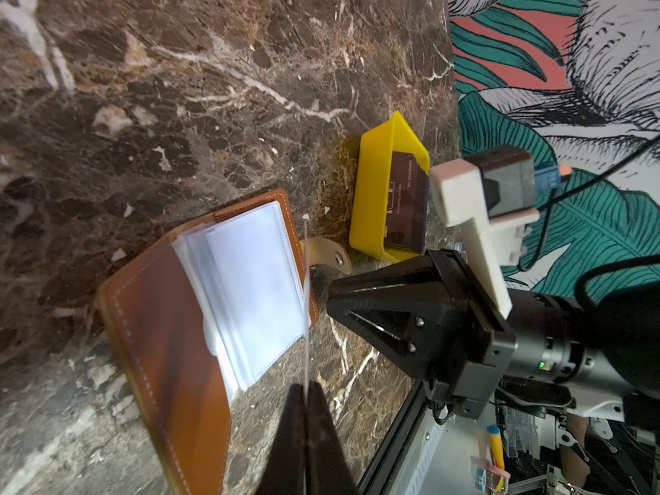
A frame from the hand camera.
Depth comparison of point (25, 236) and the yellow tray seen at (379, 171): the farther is the yellow tray seen at (379, 171).
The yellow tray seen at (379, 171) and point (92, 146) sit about 211 mm from each other.
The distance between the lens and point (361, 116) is 293 mm.
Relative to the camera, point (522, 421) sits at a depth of 864 mm.
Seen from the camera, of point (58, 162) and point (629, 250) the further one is point (629, 250).
